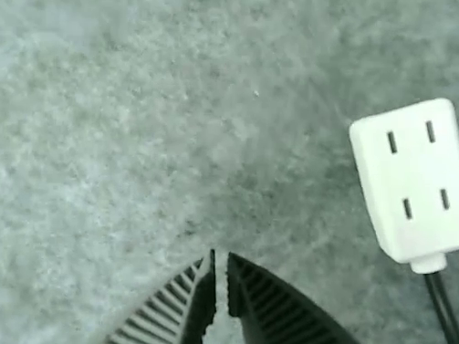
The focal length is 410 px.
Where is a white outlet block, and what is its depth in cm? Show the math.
Position in the image: (413, 178)
Edges: (398, 108), (434, 270)
Apparent size = sqrt((434 - 398)^2 + (270 - 108)^2) = 166 px
Real size ≈ 5.1 cm
Depth = focal length * real size / apparent size = 410 * 5.1 / 166 = 12.6 cm
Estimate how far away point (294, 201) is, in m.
0.141
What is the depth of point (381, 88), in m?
0.138
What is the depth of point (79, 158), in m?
0.149
